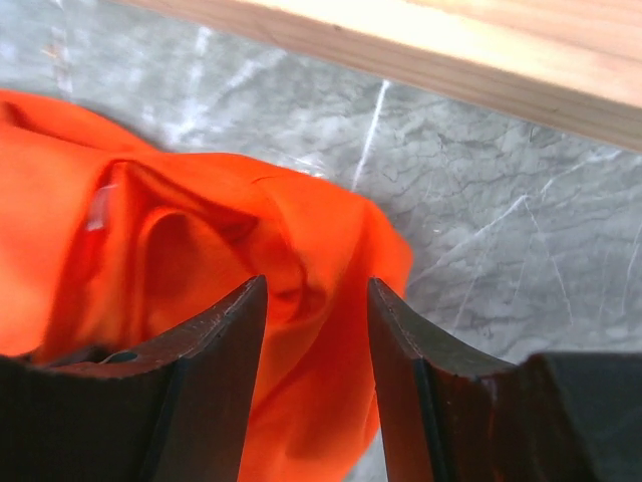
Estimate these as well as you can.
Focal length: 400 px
Find the distance between the spot at pixel (348, 359) and the camera. I need it in inches. roughly 6.4 in
distance the spot at pixel (348, 359) and the spot at pixel (574, 83)
I need it in inches. roughly 5.4 in
When you look at this picture and think about how far things are from the camera, which would you say is nearer, the spot at pixel (171, 353) or the spot at pixel (574, 83)? the spot at pixel (171, 353)
Let me know the depth of the spot at pixel (268, 239). I need it in inches. roughly 6.7 in
Which is closer to the camera if you compare the spot at pixel (372, 236) and the spot at pixel (318, 63)? the spot at pixel (372, 236)
the camera and the spot at pixel (426, 77) more than 10 in apart? nope
